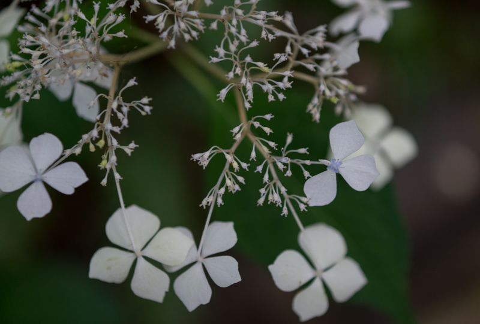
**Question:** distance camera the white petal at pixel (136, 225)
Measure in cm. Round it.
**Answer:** 15 cm

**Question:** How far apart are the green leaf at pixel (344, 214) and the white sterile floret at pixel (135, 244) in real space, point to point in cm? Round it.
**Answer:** 9 cm

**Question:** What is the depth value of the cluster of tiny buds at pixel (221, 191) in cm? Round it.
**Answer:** 14 cm

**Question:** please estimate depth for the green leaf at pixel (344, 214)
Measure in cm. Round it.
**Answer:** 20 cm

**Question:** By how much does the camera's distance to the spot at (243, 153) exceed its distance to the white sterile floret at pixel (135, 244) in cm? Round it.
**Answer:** 5 cm

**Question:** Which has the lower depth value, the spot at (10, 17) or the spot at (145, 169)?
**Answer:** The spot at (10, 17)

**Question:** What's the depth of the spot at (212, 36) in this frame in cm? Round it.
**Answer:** 25 cm

